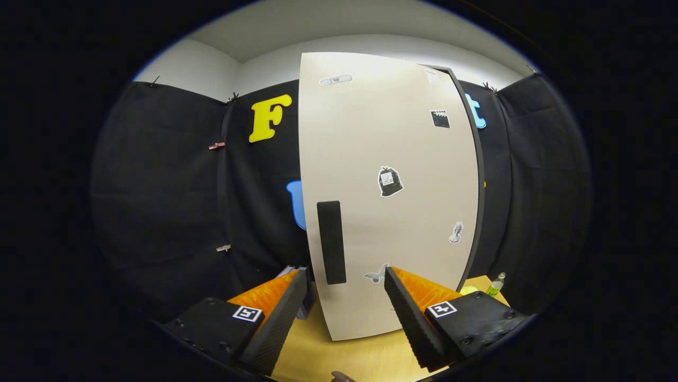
Question: does point <234, 271> exceed 180 cm in distance from the camera
A. No
B. Yes
Answer: A

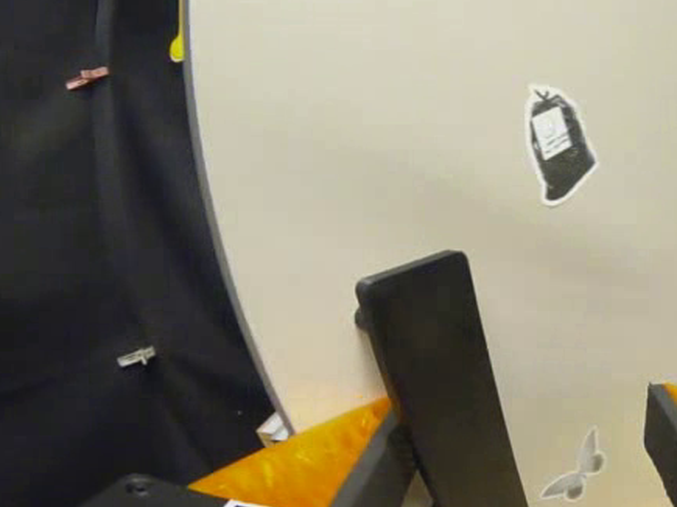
Question: does point <302, 504> exceed 19 cm in distance from the camera
A. Yes
B. No
Answer: B

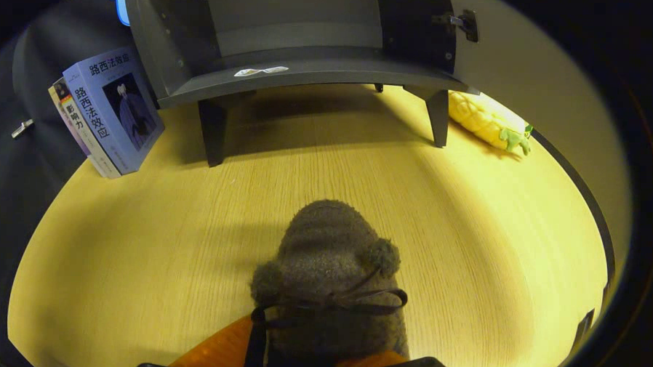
Question: does the grey shoe cabinet seen at <287, 38> exceed 100 cm in distance from the camera
A. Yes
B. No
Answer: B

